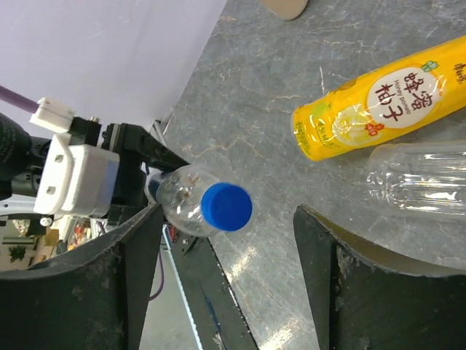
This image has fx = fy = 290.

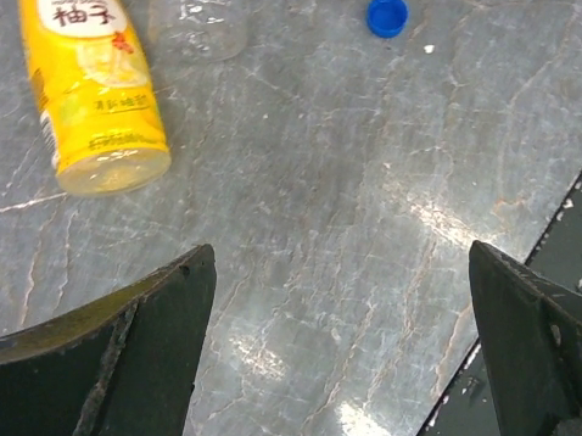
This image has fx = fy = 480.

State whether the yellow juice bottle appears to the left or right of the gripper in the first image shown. right
